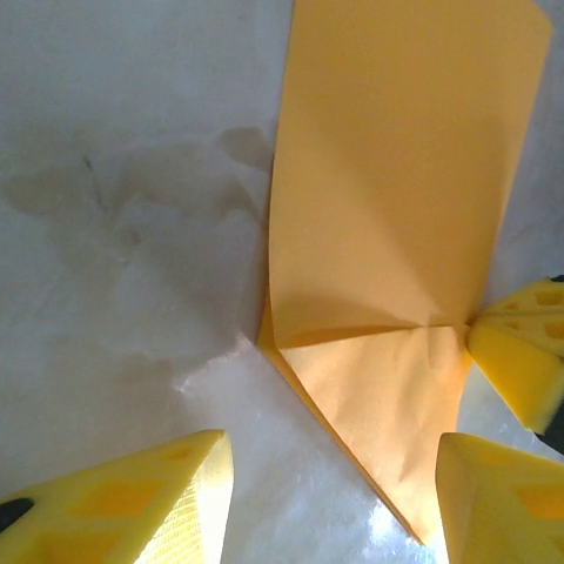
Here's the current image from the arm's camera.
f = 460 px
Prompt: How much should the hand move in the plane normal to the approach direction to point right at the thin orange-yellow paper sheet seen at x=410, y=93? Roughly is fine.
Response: Right: 2 cm / up: 6 cm.

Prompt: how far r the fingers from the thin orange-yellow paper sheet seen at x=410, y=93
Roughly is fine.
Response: 9 cm.

